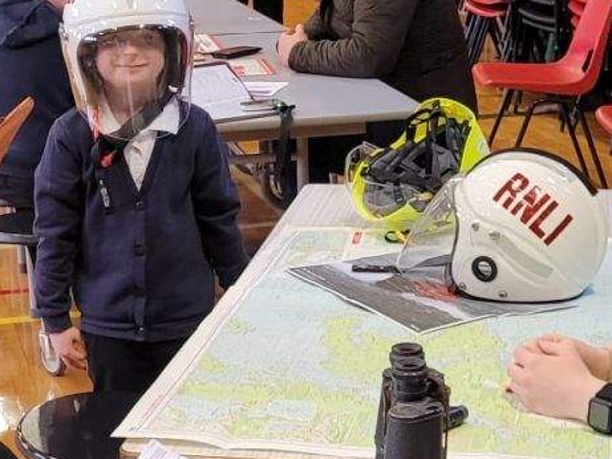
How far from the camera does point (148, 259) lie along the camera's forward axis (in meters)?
2.64

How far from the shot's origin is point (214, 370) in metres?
1.99

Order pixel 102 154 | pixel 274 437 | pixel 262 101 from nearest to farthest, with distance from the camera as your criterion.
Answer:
pixel 274 437 → pixel 102 154 → pixel 262 101

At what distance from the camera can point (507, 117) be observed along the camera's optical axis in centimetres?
665

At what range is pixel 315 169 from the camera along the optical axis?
14.5ft

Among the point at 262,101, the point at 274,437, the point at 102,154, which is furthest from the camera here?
the point at 262,101

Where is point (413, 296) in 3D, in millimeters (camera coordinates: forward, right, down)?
(2286, 190, 118)

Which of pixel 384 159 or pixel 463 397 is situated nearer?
pixel 463 397

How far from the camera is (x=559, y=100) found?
582cm

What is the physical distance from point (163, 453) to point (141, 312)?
0.92 metres

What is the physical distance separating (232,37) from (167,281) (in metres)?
2.59

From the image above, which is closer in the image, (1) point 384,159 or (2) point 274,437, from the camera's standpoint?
(2) point 274,437

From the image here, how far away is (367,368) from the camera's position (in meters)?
2.00

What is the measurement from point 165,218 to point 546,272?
84 centimetres

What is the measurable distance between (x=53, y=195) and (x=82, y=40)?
1.08ft

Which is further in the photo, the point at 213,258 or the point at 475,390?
the point at 213,258

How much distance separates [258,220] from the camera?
5.31m

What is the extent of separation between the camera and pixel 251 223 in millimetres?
5273

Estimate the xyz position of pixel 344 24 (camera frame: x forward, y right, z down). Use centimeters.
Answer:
(436, 13, -70)

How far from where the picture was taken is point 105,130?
2.61 m

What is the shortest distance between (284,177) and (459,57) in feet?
2.44

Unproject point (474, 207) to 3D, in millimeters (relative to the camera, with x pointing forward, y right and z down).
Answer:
(2215, 290, -38)

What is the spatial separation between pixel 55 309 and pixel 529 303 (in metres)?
1.00
